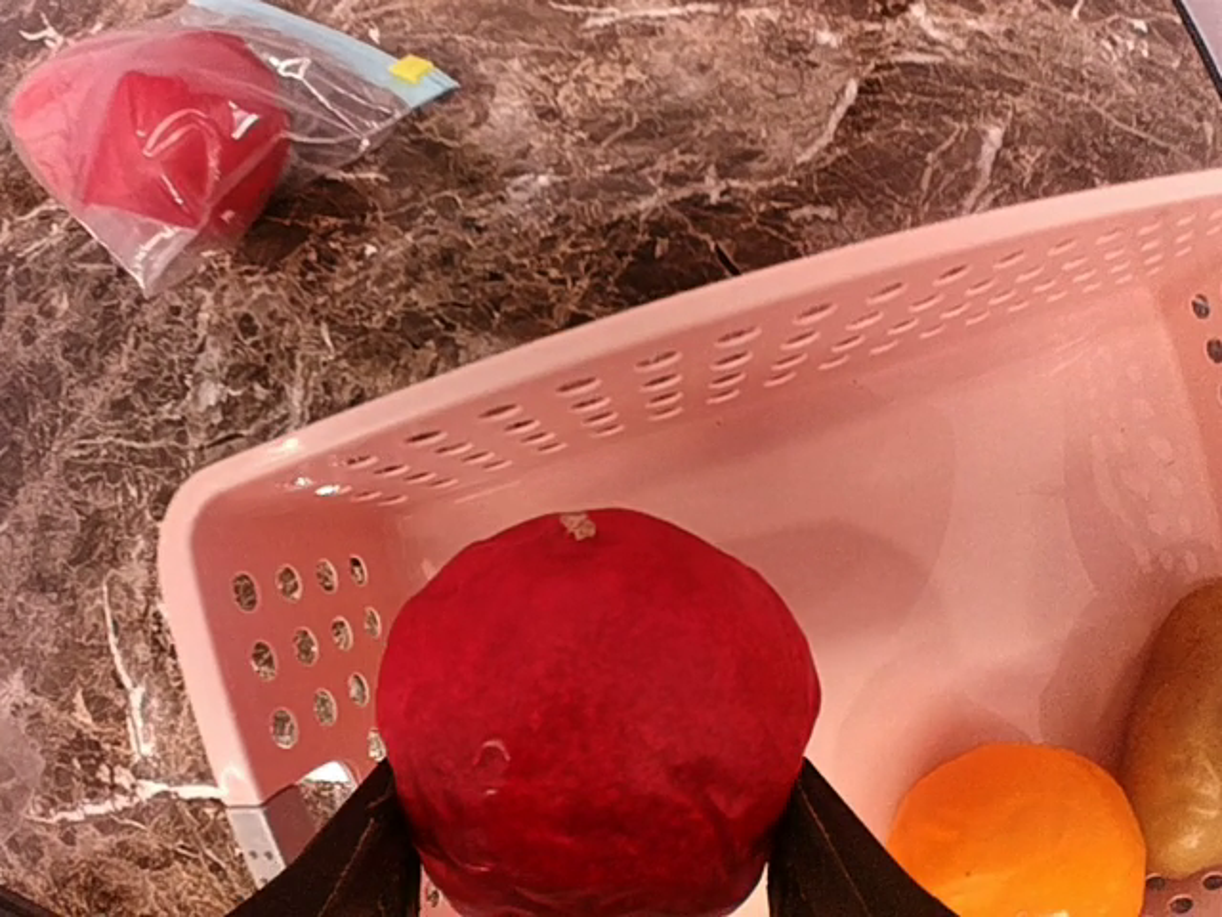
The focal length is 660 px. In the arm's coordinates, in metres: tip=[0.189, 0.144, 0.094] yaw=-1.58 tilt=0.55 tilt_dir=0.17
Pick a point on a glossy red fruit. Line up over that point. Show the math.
Glossy red fruit: pixel (155, 125)
Where the gripper would land: (595, 792)
Error right in the picture: about -0.124 m
Error up in the picture: about 0.149 m
Picture right, in the arm's axes = (cos(yaw), sin(yaw)) = (cos(-1.58), sin(-1.58)) = (-0.009, -1.000)
Picture up, in the arm's axes = (-sin(yaw), cos(yaw)) = (1.000, -0.009)
Move = error right * picture right + error up * picture up = -0.124 * (-0.009, -1.000) + 0.149 * (1.000, -0.009) = (0.150, 0.123) m
Target = tip + move = (0.189, 0.144) + (0.150, 0.123) = (0.339, 0.267) m
Length of the move = sqrt(0.150^2 + 0.123^2) = 0.194 m
Already lined up (within 0.02 m)? 0.194 >= 0.02, so no
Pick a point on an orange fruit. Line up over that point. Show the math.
Orange fruit: pixel (1016, 830)
Where the gripper would land: (595, 792)
Error right in the picture: about 0.094 m
Error up in the picture: about -0.032 m
Picture right, in the arm's axes = (cos(yaw), sin(yaw)) = (cos(-1.58), sin(-1.58)) = (-0.009, -1.000)
Picture up, in the arm's axes = (-sin(yaw), cos(yaw)) = (1.000, -0.009)
Move = error right * picture right + error up * picture up = 0.094 * (-0.009, -1.000) + (-0.032) * (1.000, -0.009) = (-0.033, -0.094) m
Target = tip + move = (0.189, 0.144) + (-0.033, -0.094) = (0.156, 0.050) m
Length of the move = sqrt((-0.033)^2 + (-0.094)^2) = 0.100 m
Already lined up (within 0.02 m)? 0.100 >= 0.02, so no
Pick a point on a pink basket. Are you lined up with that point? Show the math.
Pink basket: pixel (948, 428)
Where the gripper would land: (595, 792)
Error right in the picture: about 0.092 m
Error up in the picture: about 0.067 m
Picture right, in the arm's axes = (cos(yaw), sin(yaw)) = (cos(-1.58), sin(-1.58)) = (-0.009, -1.000)
Picture up, in the arm's axes = (-sin(yaw), cos(yaw)) = (1.000, -0.009)
Move = error right * picture right + error up * picture up = 0.092 * (-0.009, -1.000) + 0.067 * (1.000, -0.009) = (0.066, -0.093) m
Target = tip + move = (0.189, 0.144) + (0.066, -0.093) = (0.255, 0.051) m
Length of the move = sqrt(0.066^2 + (-0.093)^2) = 0.114 m
Lined up (within 0.02 m)? 0.114 >= 0.02, so no
